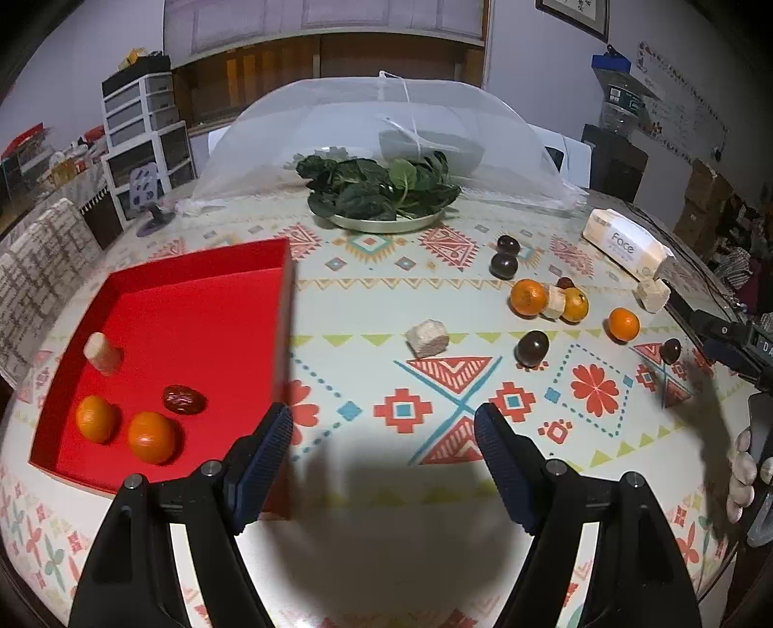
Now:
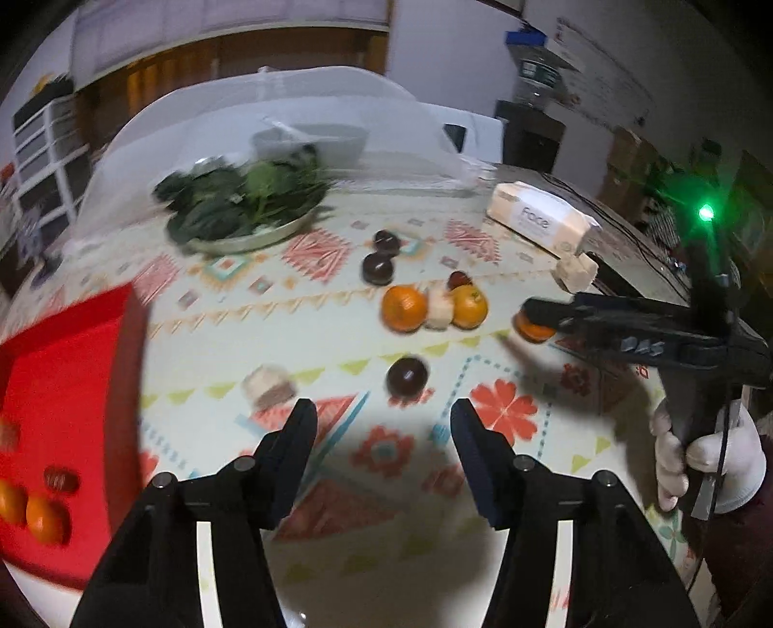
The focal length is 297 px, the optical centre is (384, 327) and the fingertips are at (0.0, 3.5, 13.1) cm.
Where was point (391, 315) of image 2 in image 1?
[520, 301]
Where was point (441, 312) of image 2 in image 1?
[556, 305]
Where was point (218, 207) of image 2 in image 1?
[368, 191]
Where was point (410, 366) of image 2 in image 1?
[537, 338]
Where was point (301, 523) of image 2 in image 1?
[447, 449]
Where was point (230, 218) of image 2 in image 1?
[378, 202]
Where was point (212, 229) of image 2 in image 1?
[361, 209]
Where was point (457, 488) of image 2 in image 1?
[563, 436]
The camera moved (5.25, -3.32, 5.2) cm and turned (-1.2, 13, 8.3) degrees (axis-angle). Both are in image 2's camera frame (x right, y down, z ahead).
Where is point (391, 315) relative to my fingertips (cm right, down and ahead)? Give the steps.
Same point in image 1: (520, 301)
Lens distortion: too large to triangulate
Estimated depth ≈ 20.9 cm
Right of the camera = (x − centre x) × depth / focal length = (391 − 384) × 20.9 / 297 = 0.5 cm
Down from the camera = (y − centre y) × depth / focal length = (315 − 327) × 20.9 / 297 = -0.8 cm
From the fingertips = (right, down, depth) − fingertips = (0.5, -0.8, 20.9) − (0.0, 3.5, 13.1) = (0.5, -4.3, 7.8) cm
Between the fingers? no
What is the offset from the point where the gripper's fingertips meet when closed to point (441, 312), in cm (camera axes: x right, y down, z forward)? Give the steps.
Same point in image 1: (556, 305)
Lens distortion: too large to triangulate
Estimated depth ≈ 21.0 cm
Right of the camera = (x − centre x) × depth / focal length = (441 − 384) × 21.0 / 297 = 4.0 cm
Down from the camera = (y − centre y) × depth / focal length = (312 − 327) × 21.0 / 297 = -1.1 cm
From the fingertips = (right, down, depth) − fingertips = (4.0, -1.1, 21.0) − (0.0, 3.5, 13.1) = (4.0, -4.6, 7.9) cm
Between the fingers? no
